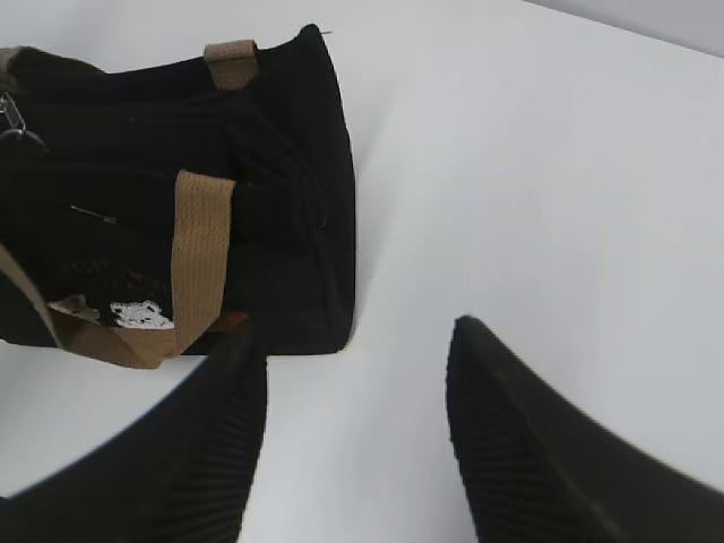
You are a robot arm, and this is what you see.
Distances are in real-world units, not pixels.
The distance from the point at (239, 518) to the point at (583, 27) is 0.535 m.
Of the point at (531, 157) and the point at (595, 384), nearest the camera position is the point at (595, 384).
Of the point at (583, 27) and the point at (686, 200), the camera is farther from the point at (583, 27).
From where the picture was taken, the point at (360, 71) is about 0.500 m away.
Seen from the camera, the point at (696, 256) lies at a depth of 0.426 m.
